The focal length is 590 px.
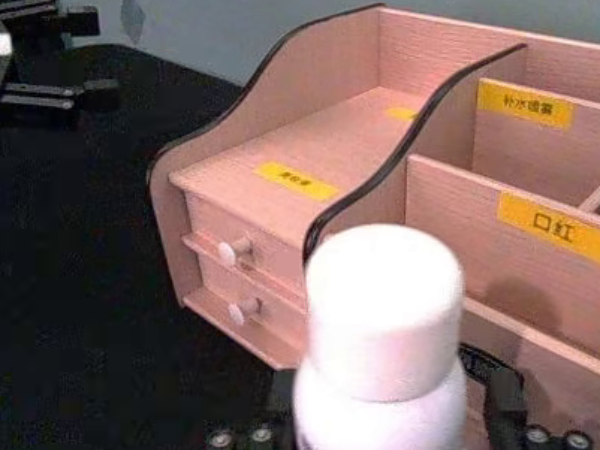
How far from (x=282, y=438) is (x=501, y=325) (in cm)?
8.6

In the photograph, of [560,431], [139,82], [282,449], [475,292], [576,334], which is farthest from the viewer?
[139,82]

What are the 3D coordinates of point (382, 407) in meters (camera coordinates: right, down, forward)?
(0.019, 0.041, 0.132)

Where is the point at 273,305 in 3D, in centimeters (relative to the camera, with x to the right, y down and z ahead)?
(-1.3, 4.1, 30.3)

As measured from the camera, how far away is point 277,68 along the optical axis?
338 mm

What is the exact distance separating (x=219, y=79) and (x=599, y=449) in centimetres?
60.4

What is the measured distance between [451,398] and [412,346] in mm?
34

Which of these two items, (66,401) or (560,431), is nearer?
(560,431)

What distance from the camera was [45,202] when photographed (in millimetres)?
472

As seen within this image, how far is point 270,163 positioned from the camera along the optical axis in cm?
31.4

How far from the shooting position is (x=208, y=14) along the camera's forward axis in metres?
0.673

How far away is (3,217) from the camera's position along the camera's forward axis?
45.6 centimetres

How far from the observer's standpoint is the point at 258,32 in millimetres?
622

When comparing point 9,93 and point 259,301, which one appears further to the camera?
point 9,93

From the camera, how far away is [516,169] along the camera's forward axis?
29.2 centimetres

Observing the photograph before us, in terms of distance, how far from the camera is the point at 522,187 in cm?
29.4

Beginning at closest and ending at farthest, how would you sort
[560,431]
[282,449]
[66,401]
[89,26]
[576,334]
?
1. [282,449]
2. [560,431]
3. [576,334]
4. [66,401]
5. [89,26]

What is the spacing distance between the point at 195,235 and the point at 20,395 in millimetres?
114

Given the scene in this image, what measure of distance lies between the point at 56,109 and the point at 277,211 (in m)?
0.144

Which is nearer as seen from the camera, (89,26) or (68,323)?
(68,323)

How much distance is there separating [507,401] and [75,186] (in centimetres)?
42.5

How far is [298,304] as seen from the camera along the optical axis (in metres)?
0.276

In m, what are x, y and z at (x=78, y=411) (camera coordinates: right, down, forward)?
(-0.104, 0.088, 0.294)
